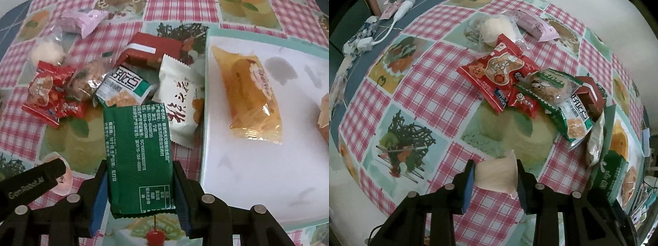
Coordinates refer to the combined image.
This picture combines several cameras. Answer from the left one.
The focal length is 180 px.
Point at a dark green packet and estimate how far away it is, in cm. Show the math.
Location: (138, 159)
Opposite edges: (107, 163), (171, 158)
Size in pixels = √((171 - 107)² + (163 - 158)²) = 64 px
Actual size ≈ 3.8 cm
Distance = focal length × actual size / size in pixels = 180 × 3.8 / 64 = 10.7 cm
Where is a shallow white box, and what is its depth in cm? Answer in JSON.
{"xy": [237, 174], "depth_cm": 15.3}
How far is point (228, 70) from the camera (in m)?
0.16
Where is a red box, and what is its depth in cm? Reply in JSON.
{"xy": [153, 48], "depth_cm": 19.5}
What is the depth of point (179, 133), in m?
0.16
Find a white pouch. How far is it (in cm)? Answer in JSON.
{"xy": [182, 93], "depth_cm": 17.2}
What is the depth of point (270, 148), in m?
0.15
